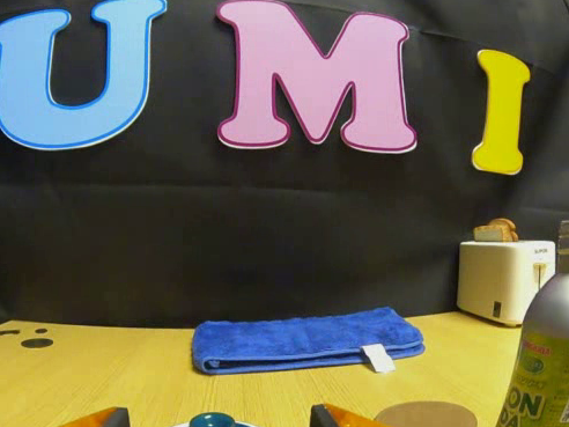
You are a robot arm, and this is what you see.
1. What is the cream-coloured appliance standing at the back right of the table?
A toaster
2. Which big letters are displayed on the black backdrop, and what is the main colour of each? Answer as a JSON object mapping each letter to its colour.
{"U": "blue", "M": "pink", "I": "yellow"}
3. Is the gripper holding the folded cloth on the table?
No, the cloth is lying on the table beyond the gripper's fingers.
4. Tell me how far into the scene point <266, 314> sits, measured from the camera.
66.0 cm.
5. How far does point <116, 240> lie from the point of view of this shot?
57.9 cm.
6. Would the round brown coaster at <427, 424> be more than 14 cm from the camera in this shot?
Yep.
